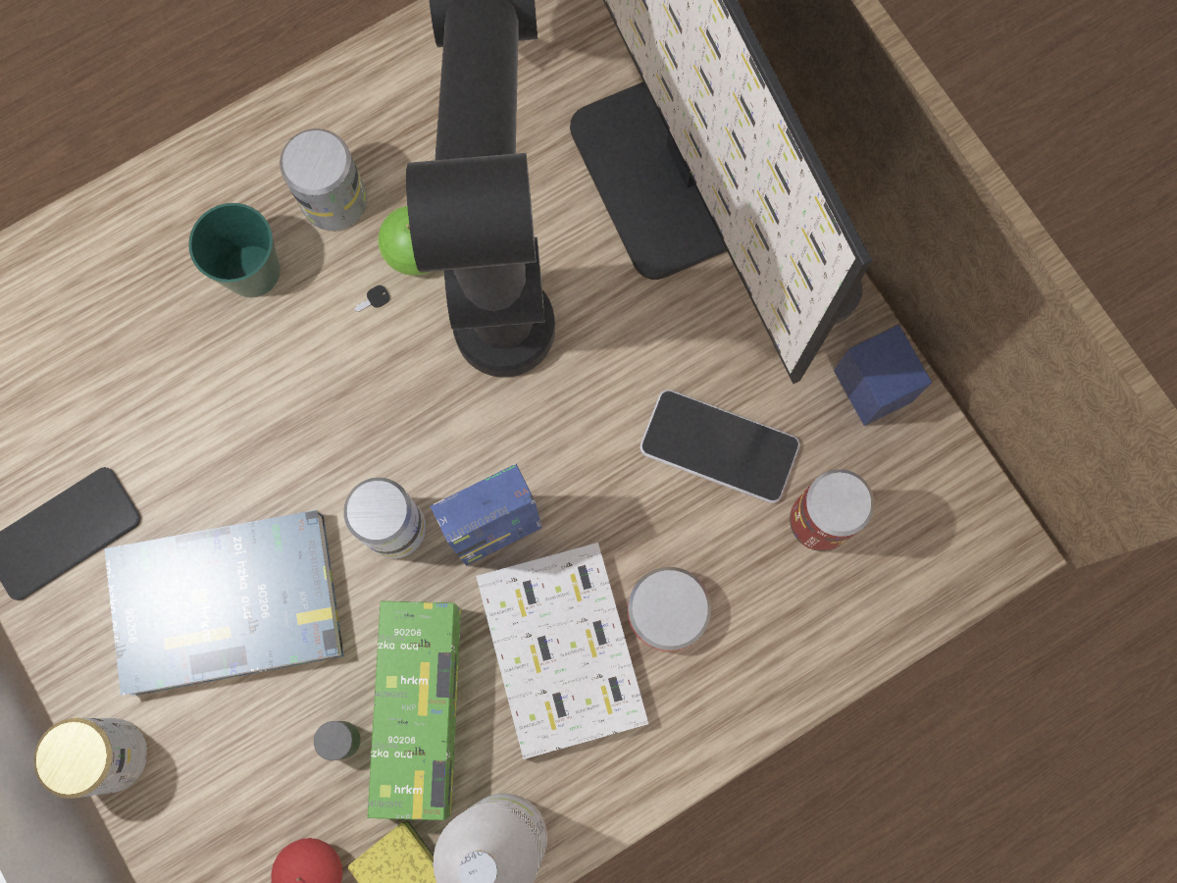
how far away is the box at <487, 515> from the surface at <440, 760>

0.8 feet

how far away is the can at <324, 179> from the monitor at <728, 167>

1.4 feet

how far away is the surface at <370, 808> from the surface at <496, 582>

0.8 feet

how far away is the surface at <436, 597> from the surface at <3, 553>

1.5 feet

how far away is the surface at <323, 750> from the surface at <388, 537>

0.7 feet

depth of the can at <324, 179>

4.5 feet

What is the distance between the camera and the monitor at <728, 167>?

4.1 feet

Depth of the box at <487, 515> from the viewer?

4.0 feet

